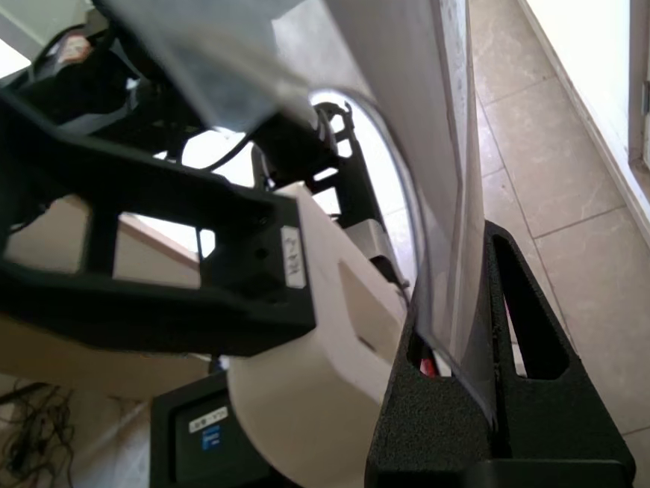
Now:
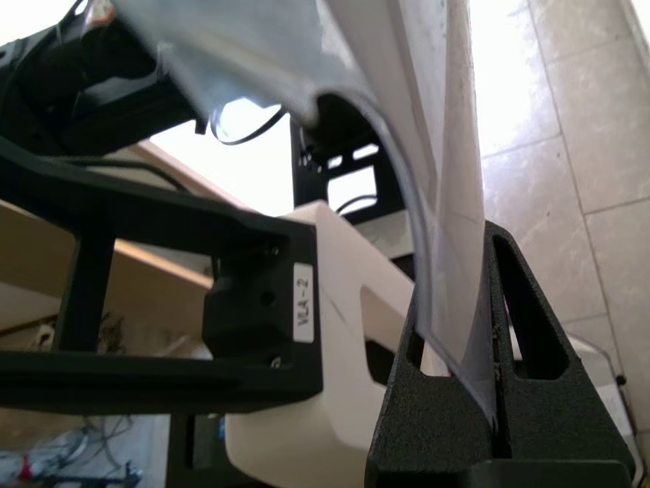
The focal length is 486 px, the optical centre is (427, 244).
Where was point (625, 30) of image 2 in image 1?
[551, 71]
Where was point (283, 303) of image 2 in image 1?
[275, 258]
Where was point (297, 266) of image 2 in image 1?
[285, 228]
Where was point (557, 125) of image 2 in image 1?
[500, 160]
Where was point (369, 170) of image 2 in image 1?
[331, 191]
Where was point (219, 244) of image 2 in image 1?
[212, 218]
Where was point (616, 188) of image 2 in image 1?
[560, 212]
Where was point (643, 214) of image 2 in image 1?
[587, 232]
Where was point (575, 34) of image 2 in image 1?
[506, 78]
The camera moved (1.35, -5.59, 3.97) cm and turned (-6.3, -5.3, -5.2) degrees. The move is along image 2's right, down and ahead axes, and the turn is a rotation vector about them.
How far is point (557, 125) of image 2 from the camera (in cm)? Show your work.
Match in image 1: (500, 160)
Lens distortion: small
Corrected for the turn = (500, 160) rotated by (6.3, 5.3, 5.2) degrees = (559, 111)
Parallax in y = 111 - 125 = -14 px
Pixels from centre = 111 - 244 = -133 px
Depth = (focal length × move down - pixels from centre × move ahead) / parallax = (486 × (-5.59) - (-133) × 3.97) / (-14) = (-2716.74 - (-528.01)) / (-14) = -2188.73 / (-14) = 156.3 cm
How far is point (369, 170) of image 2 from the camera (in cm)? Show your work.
Match in image 1: (331, 191)
Lens distortion: small
Corrected for the turn = (331, 191) rotated by (6.3, 5.3, 5.2) degrees = (383, 131)
Parallax in y = 131 - 170 = -39 px
Pixels from centre = 131 - 244 = -113 px
Depth = (focal length × move down - pixels from centre × move ahead) / parallax = (486 × (-5.59) - (-113) × 3.97) / (-39) = (-2716.74 - (-448.61)) / (-39) = -2268.13 / (-39) = 58.2 cm
